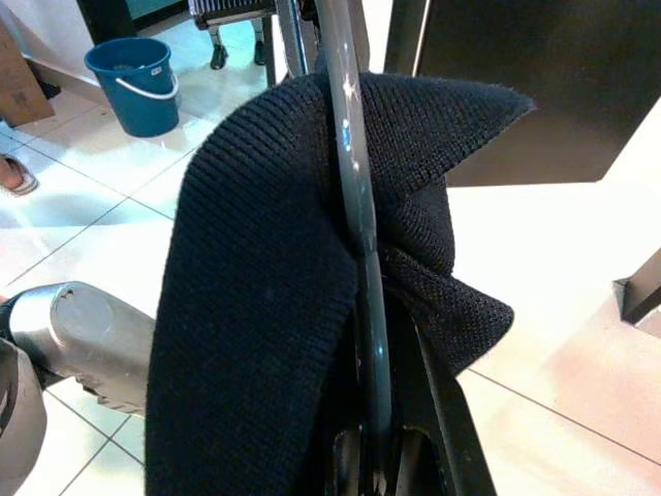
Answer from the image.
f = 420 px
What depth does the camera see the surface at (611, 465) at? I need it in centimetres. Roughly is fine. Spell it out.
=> Eighty-one centimetres
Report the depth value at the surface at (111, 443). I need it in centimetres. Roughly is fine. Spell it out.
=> Eighty-one centimetres
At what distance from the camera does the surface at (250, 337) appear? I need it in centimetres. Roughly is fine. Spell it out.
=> Six centimetres
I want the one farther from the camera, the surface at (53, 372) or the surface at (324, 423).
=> The surface at (53, 372)
